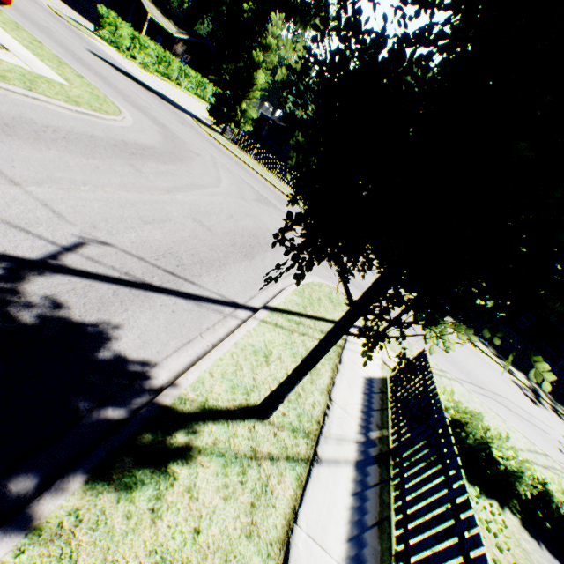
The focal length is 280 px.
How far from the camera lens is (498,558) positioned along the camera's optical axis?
474cm

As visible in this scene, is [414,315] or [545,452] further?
[545,452]

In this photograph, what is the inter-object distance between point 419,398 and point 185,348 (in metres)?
4.53

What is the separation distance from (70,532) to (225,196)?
10.5m

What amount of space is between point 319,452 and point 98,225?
5.47m

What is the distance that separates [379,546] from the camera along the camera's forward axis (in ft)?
11.6

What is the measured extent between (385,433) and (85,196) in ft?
24.8

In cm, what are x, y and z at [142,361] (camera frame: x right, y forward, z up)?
(-183, 370, -105)

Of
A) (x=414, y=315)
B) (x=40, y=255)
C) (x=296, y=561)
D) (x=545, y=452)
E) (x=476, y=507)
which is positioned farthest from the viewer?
(x=545, y=452)

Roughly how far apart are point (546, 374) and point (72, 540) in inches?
142

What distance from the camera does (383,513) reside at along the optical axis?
3.95 meters

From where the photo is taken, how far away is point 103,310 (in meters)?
3.94

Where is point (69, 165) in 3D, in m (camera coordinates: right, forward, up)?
(-4.76, 6.30, 2.61)

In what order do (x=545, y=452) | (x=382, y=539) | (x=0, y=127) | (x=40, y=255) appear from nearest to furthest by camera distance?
(x=382, y=539)
(x=40, y=255)
(x=0, y=127)
(x=545, y=452)

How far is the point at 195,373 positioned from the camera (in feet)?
12.8

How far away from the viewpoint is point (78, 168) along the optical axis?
6.43 m

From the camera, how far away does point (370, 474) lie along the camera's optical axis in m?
4.37

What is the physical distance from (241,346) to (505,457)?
642cm

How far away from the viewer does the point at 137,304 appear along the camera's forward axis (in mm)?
4395

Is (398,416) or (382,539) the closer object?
(382,539)

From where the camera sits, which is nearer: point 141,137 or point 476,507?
point 476,507

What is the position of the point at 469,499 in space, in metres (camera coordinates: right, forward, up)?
(2.19, 3.30, -2.54)

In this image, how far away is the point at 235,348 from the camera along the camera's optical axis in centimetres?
475
